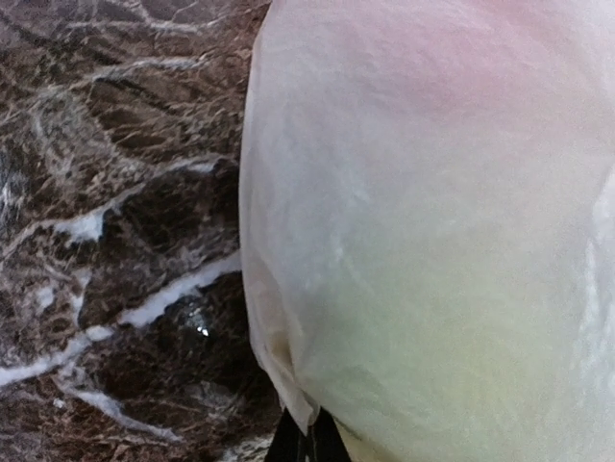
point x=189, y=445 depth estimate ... 8.1 cm.
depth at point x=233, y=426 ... 8.9 cm.
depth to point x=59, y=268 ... 6.0 cm.
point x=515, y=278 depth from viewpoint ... 9.3 cm.
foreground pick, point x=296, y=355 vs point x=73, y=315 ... Point x=73, y=315.
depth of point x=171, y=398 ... 7.7 cm.
